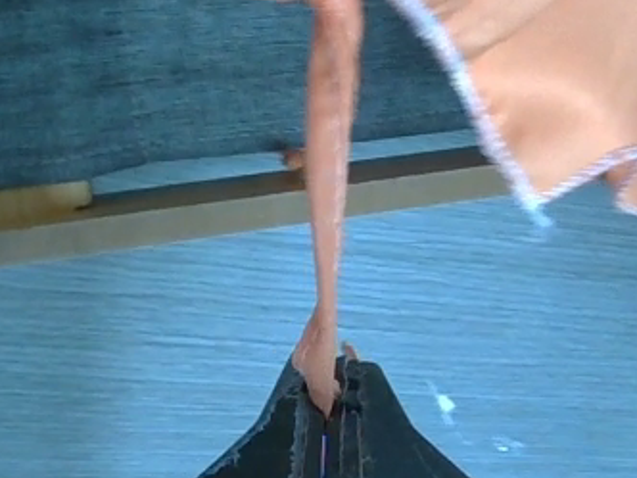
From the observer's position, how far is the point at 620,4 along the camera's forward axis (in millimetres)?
152

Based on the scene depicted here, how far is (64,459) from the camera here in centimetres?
32.7

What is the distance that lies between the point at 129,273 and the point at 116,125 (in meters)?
0.098

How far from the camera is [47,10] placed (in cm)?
22.0

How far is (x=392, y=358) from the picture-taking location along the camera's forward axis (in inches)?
13.47

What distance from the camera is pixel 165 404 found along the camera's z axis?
1.082 feet

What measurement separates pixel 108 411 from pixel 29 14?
0.165 m

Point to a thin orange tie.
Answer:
[329, 166]

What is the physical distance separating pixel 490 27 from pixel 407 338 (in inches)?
8.23

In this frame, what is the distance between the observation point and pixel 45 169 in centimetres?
22.5

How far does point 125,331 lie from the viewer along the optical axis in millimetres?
321

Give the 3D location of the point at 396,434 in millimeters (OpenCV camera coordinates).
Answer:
(10, 24, 100)

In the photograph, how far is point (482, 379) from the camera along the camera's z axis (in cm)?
35.1

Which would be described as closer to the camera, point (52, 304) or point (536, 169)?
point (536, 169)

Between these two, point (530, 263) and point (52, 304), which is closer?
point (52, 304)

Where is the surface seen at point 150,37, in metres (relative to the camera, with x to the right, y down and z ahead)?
(-0.046, -0.055, 0.231)

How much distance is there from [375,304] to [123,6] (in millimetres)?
160
